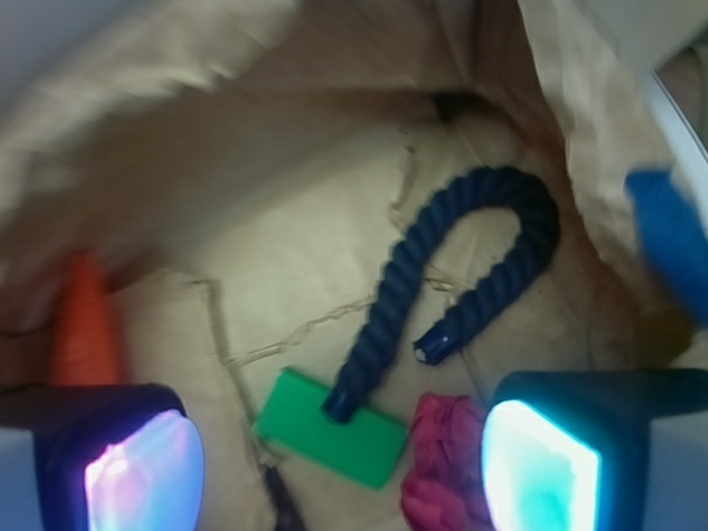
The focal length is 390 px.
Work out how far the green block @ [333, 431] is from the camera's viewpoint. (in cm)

16.4

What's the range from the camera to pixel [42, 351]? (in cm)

16.5

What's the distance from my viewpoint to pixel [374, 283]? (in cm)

18.8

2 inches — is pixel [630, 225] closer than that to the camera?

No

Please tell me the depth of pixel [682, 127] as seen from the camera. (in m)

0.215

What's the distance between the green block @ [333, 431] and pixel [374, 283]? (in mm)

70

